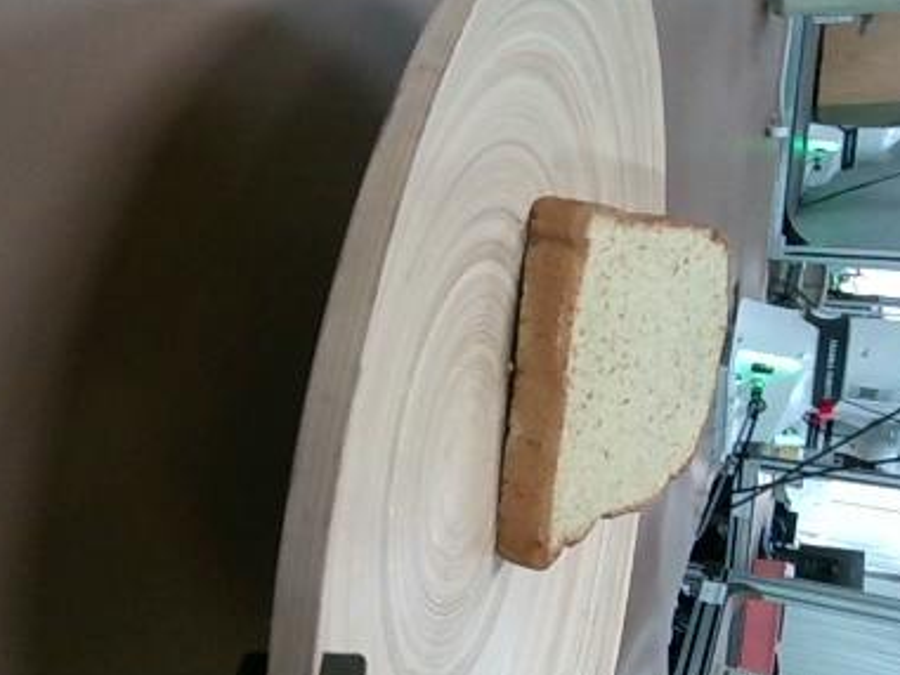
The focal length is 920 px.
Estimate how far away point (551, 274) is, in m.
0.264
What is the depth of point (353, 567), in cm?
19.3
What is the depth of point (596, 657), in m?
0.368
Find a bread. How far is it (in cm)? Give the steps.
Location: (610, 376)
Edge pixels: (598, 522), (634, 213)
Span in the image = sqrt((634 - 598)^2 + (522 - 213)^2) = 311 px
Physical span ≈ 10.3 cm
Depth = focal length * physical span / span in the image = 920 * 10.3 / 311 = 30.5 cm
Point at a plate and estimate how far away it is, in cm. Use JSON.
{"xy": [445, 376], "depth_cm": 23.7}
